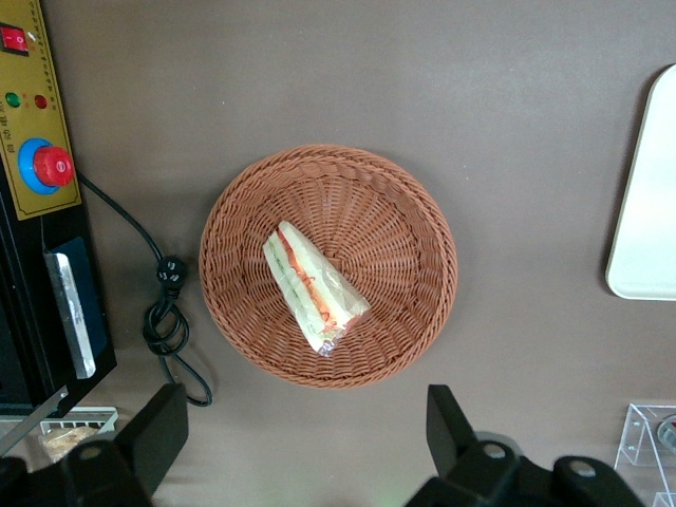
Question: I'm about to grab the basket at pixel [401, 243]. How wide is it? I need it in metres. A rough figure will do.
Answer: It measures about 0.29 m.

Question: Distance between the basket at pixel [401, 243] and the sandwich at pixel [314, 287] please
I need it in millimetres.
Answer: Roughly 128 mm.

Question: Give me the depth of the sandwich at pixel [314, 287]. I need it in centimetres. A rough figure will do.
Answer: Maybe 43 cm.

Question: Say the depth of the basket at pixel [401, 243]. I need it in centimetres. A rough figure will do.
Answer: I'd say 49 cm.

